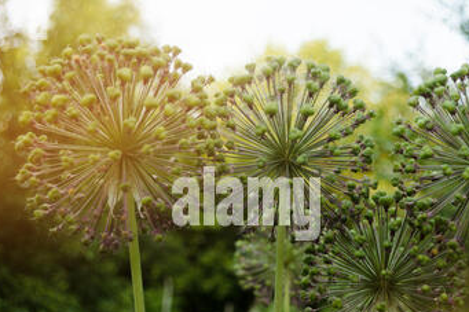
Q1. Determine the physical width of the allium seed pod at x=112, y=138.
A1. 12.1 centimeters

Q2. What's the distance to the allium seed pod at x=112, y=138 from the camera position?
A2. 53.9 centimeters

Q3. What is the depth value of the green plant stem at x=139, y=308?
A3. 51.4 centimeters

